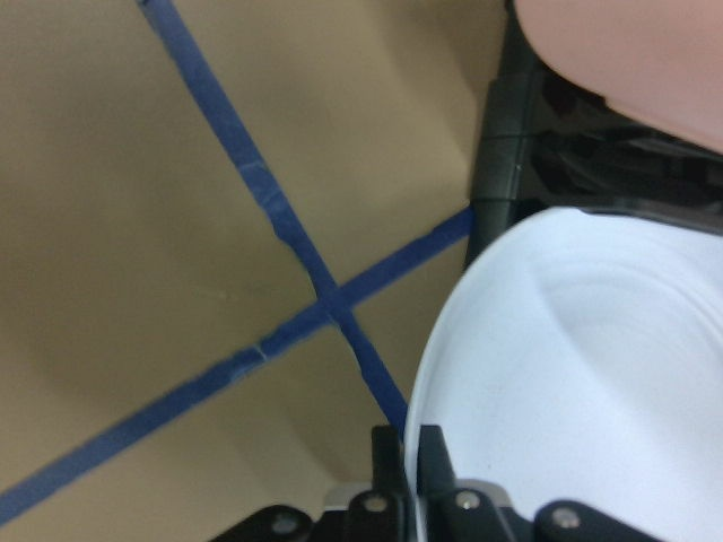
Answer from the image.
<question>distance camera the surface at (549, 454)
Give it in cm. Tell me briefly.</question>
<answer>19.6 cm.</answer>
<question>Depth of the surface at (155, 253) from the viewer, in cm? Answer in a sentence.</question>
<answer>Its depth is about 17.7 cm.</answer>
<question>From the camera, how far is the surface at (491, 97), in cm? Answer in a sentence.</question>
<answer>Its depth is about 20.0 cm.</answer>
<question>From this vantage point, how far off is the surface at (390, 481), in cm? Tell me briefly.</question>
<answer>Depth: 12.5 cm.</answer>
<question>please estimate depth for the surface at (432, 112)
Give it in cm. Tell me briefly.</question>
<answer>Depth: 20.0 cm.</answer>
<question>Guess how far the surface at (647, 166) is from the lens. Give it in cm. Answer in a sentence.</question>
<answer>It's about 16.8 cm away.</answer>
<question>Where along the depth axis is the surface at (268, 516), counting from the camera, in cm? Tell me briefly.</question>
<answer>Roughly 10.6 cm from the viewpoint.</answer>
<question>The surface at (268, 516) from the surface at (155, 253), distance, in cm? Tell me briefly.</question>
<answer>Approximately 10.4 cm.</answer>
